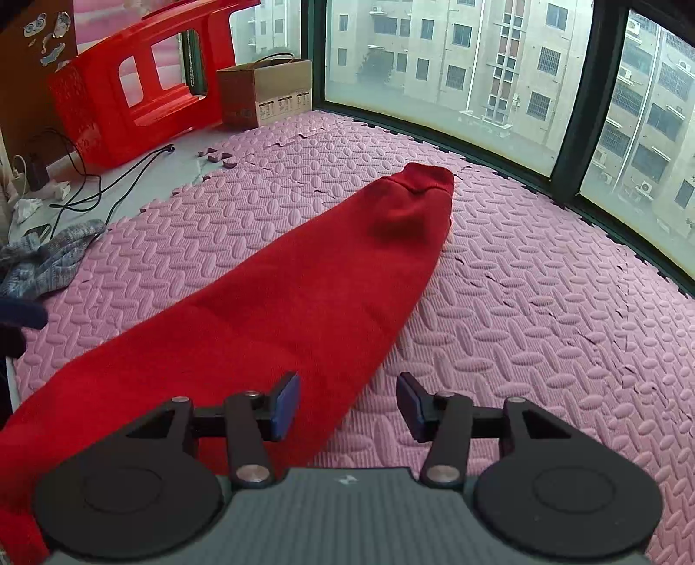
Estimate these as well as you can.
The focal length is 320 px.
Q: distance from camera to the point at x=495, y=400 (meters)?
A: Around 0.210 meters
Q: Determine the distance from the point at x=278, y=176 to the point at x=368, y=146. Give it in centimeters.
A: Around 17.6 centimeters
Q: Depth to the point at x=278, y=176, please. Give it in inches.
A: Around 16.6 inches
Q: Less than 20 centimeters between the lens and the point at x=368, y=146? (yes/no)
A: No
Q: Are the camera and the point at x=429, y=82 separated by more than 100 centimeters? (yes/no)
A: No
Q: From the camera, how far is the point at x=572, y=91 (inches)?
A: Around 13.3 inches
